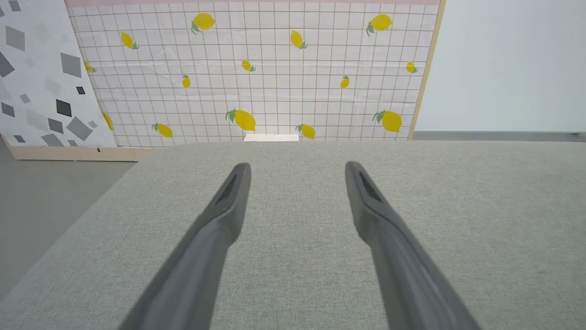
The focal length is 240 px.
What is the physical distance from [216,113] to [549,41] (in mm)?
1335

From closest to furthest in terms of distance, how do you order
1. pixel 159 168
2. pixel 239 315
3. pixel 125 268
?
pixel 239 315 → pixel 125 268 → pixel 159 168

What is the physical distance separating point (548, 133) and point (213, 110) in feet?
5.000

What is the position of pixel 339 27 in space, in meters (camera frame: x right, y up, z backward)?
(0.144, 0.426, -0.738)

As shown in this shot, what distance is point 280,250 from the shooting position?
251mm

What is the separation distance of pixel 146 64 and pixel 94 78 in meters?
0.207

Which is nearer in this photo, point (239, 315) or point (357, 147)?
point (239, 315)

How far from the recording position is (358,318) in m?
0.200

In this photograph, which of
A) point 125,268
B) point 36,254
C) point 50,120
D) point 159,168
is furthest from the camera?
point 50,120

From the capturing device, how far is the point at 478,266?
0.778 feet

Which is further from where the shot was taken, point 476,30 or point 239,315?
point 476,30

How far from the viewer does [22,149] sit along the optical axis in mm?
966

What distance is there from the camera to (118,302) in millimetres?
211

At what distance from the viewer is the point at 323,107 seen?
0.877 metres

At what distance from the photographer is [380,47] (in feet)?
2.523

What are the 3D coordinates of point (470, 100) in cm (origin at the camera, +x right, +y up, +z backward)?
(76.0, 27.7, -104.3)

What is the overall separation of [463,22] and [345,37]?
1.664ft

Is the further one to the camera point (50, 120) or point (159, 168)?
point (50, 120)

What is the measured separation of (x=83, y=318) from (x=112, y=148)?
972mm

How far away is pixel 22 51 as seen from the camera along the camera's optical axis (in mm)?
751

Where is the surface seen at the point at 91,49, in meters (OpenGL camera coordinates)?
(-0.674, 0.387, -0.761)

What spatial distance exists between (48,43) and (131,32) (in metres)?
0.300

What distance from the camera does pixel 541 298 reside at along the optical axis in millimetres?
213
